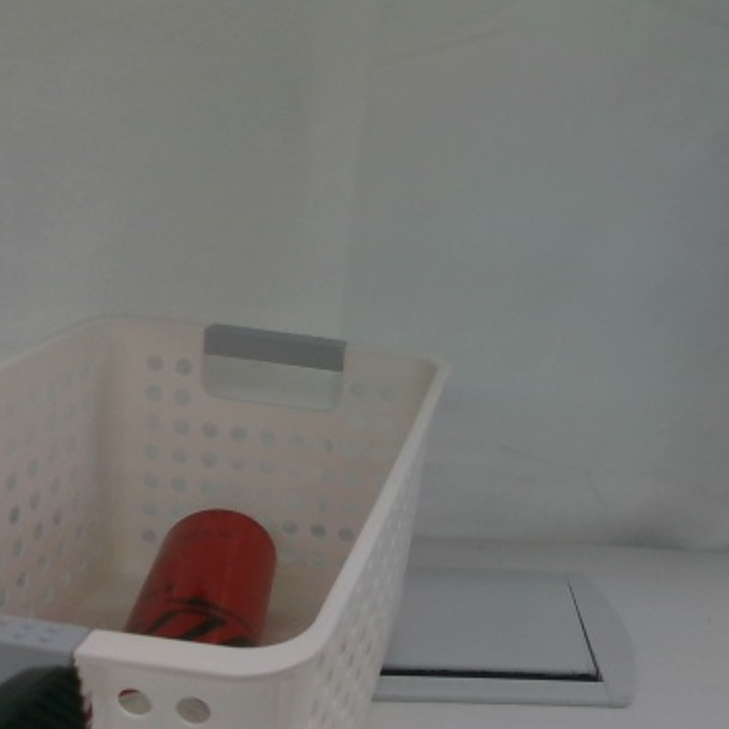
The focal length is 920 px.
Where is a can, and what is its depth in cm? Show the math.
Position in the image: (205, 576)
Edge pixels: (152, 565), (270, 589)
Size in the image = √((270 − 152)² + (589 − 565)²) = 120 px
True size ≈ 5.3 cm
Distance from the camera = focal length × true size ÷ size in the image = 920 × 5.3 ÷ 120 = 40.6 cm
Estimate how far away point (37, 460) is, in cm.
41.9
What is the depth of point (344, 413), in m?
0.465
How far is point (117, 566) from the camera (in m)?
0.491
